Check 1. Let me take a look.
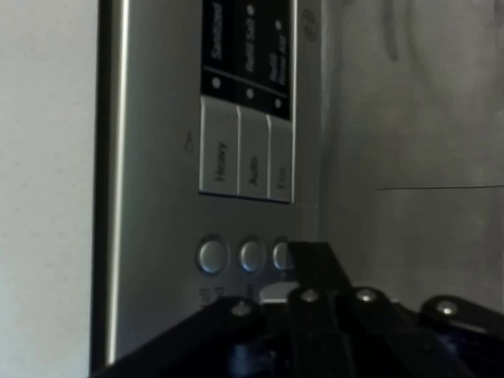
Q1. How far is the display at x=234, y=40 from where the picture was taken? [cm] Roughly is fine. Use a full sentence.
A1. The display at x=234, y=40 sits 16 cm from the camera.

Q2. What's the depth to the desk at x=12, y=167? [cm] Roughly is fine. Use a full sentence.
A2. The camera is separated from the desk at x=12, y=167 by 10 cm.

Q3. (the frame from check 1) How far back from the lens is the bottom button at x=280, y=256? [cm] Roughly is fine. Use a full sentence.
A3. The camera sees the bottom button at x=280, y=256 at a depth of 17 cm.

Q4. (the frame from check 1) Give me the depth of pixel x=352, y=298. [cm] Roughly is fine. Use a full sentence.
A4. The camera is separated from pixel x=352, y=298 by 13 cm.

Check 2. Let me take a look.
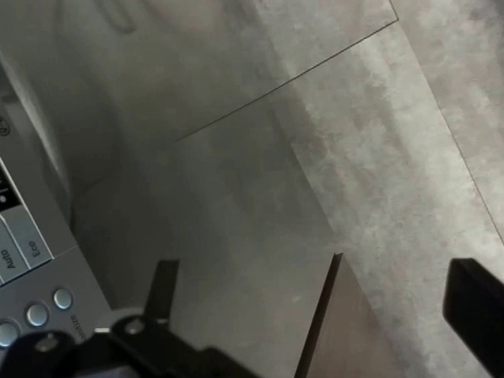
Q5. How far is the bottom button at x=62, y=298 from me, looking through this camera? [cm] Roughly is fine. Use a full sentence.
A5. The bottom button at x=62, y=298 lies at roughly 23 cm from the camera.

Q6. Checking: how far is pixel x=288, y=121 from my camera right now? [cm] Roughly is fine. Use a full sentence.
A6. Looking through the camera, pixel x=288, y=121 is about 96 cm away.

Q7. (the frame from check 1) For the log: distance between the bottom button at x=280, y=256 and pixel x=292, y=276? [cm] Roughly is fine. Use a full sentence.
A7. Pixel x=292, y=276 lies at a distance from the bottom button at x=280, y=256 of about 2 cm.

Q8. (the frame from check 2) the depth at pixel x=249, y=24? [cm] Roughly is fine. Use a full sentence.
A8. The depth of pixel x=249, y=24 is 94 cm.

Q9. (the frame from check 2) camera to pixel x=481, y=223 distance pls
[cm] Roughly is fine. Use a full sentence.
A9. The estimated depth of pixel x=481, y=223 from the camera is 91 cm.

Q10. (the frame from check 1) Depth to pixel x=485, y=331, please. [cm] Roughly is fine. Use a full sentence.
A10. The range from the camera to pixel x=485, y=331 is 11 cm.

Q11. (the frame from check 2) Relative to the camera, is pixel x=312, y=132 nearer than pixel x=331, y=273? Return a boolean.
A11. False

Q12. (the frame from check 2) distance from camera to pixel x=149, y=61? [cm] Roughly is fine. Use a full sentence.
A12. The camera sees pixel x=149, y=61 at a depth of 99 cm.

